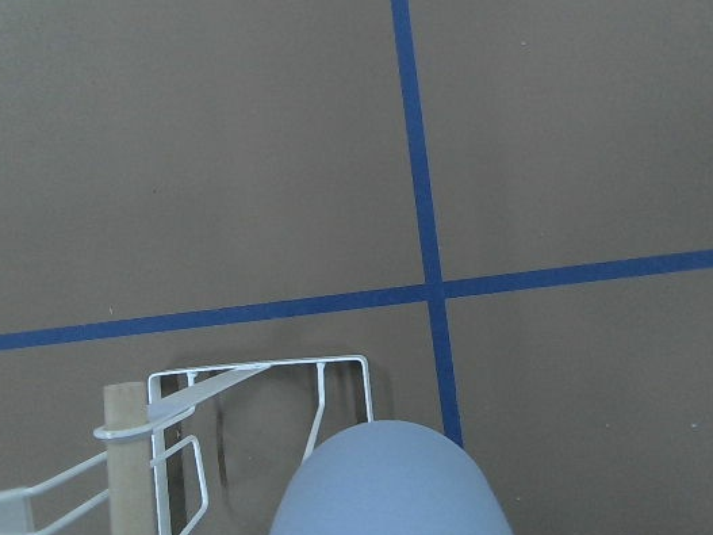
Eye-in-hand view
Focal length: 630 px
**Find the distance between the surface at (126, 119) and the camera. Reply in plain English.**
I'd say 39.7 centimetres.

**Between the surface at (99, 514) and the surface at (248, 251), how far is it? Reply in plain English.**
Just about 19.1 centimetres.

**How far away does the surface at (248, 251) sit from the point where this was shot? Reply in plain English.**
I'd estimate 38.3 centimetres.

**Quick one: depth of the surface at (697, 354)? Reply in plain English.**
Roughly 34.7 centimetres from the viewpoint.

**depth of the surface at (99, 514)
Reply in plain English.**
39.0 centimetres, roughly.

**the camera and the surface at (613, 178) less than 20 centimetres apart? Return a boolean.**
false

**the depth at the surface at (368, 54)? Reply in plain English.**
37.7 centimetres or so.

